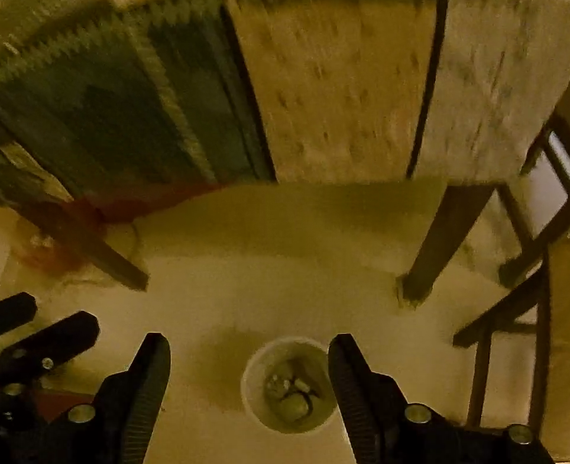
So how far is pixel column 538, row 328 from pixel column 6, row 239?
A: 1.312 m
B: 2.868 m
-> A
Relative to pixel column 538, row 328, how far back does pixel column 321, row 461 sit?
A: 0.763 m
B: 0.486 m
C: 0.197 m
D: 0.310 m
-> D
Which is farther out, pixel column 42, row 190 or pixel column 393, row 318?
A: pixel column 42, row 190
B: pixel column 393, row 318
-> B
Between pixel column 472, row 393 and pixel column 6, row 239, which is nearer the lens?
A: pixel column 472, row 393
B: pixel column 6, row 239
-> A
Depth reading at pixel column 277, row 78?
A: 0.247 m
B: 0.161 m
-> A
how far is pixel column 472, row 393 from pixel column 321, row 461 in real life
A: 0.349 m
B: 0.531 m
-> A
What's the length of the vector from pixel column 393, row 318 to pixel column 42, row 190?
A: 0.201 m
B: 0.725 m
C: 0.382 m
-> B
